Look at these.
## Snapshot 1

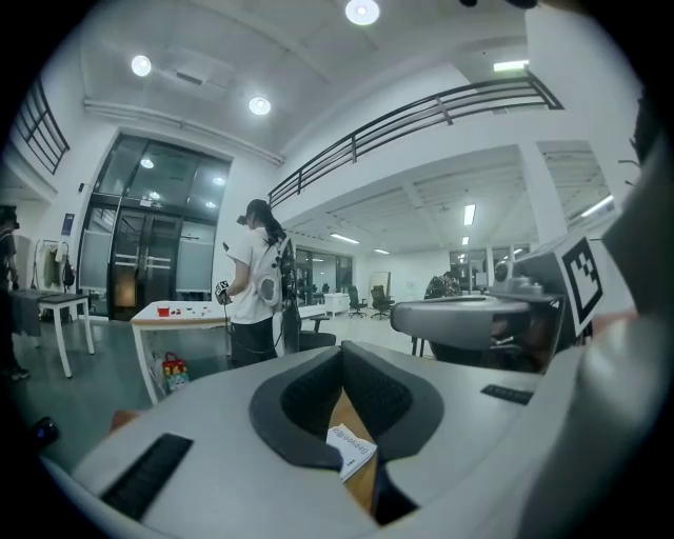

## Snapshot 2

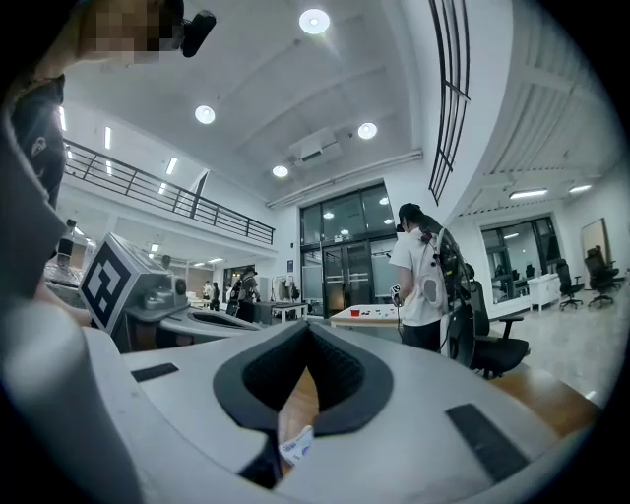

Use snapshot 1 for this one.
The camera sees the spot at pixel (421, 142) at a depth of one hundred thirty-eight centimetres.
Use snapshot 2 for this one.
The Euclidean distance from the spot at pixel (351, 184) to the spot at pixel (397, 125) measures two hundred eleven centimetres.
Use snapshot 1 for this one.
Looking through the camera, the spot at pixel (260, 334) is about eighty-five centimetres away.
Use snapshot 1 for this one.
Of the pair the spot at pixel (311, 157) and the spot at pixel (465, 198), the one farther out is the spot at pixel (311, 157).
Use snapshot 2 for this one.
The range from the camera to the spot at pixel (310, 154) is three hundred thirty-five centimetres.
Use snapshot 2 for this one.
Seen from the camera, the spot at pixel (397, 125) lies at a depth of two hundred seventy-nine centimetres.
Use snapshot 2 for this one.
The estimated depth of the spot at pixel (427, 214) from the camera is three hundred nineteen centimetres.
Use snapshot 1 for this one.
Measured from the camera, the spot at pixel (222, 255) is three hundred eighteen centimetres away.
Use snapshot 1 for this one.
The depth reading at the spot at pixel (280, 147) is three hundred fifty-four centimetres.
